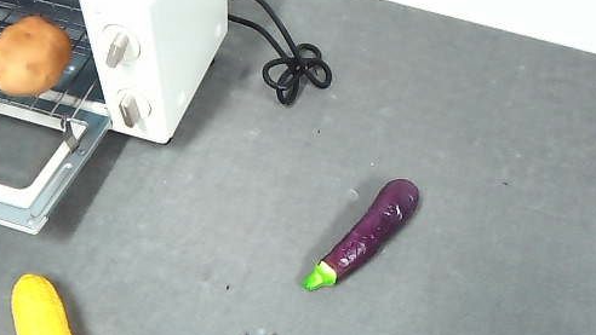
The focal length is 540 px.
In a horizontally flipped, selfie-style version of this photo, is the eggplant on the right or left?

Left

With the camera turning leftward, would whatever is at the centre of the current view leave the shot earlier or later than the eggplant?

Later

